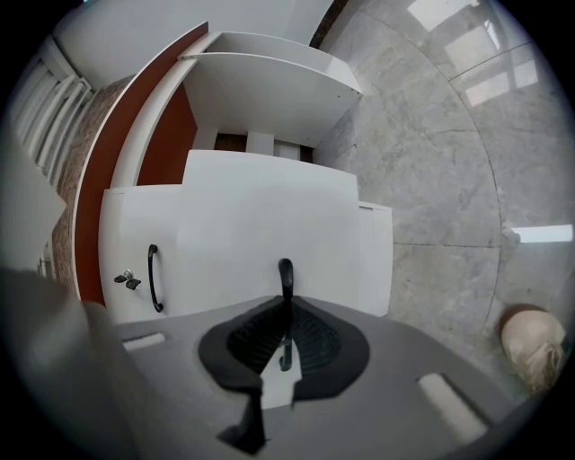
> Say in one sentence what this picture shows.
A wide-angle wrist view shows a gripper over a white cabinet with black handles, standing on a grey marbled tile floor.
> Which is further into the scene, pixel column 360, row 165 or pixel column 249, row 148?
Pixel column 249, row 148
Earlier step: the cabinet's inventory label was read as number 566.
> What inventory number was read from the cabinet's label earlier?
The inventory number read earlier was 566.
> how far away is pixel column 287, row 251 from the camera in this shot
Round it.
5 inches
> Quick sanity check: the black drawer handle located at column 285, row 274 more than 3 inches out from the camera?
Yes
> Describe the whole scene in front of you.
You are looking down at white furniture with reddish-brown panels, black handles and keys on its front, with an open compartment behind. Grey marbled tiles reflect light on the right, where a pale, rounded item also sits near the edge. White bars like a radiator are visible at the upper left.
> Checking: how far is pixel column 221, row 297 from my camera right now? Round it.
4 inches
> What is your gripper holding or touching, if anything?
Its black fingers are around or very close to a black handle on the white furniture, though I can't tell whether they are touching it.
